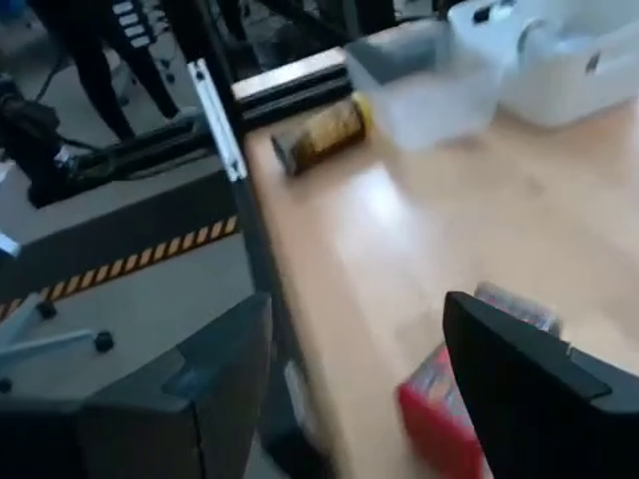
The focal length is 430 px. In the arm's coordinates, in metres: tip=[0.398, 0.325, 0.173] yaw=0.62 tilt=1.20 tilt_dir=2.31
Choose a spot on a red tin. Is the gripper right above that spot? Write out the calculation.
Red tin: at (438, 399)
Spot straight below the gripper: below the image
Offset right in the image ≈ 0.011 m
Offset up in the image ≈ 0.026 m
Image right, in the arm's axes = (cos(yaw), sin(yaw)) = (cos(0.62), sin(0.62)) = (0.814, 0.581)
Image up, in the arm's axes = (-sin(yaw), cos(yaw)) = (-0.581, 0.814)
Move = offset right · image right + offset up · image up = 0.011 · (0.814, 0.581) + 0.026 · (-0.581, 0.814) = (-0.006, 0.028) m
New position = tip + move = (0.398, 0.325) + (-0.006, 0.028) = (0.392, 0.353) m
Distance to move = √((-0.006)² + 0.028²) = 0.029 m
Lined up (within 0.02 m)? 0.029 ≥ 0.02, so no
